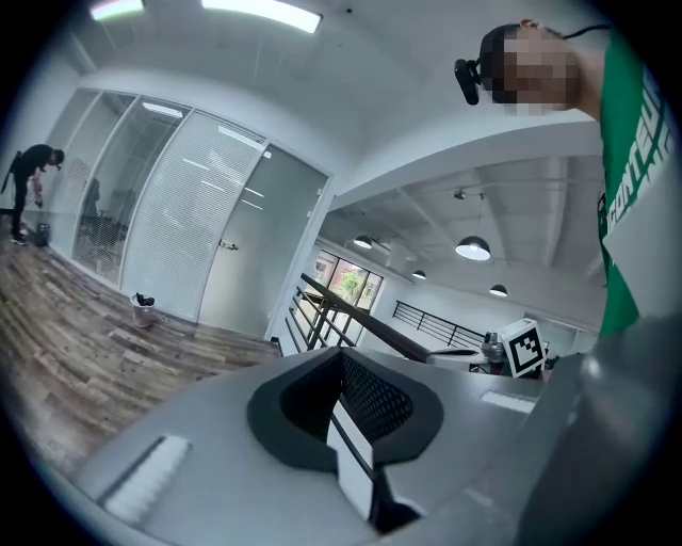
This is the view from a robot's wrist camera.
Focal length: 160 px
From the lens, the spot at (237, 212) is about 151 cm away.
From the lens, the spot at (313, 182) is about 184 cm away.
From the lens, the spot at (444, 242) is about 468 cm away.
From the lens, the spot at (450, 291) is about 585 cm away.
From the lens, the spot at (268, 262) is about 177 cm away.
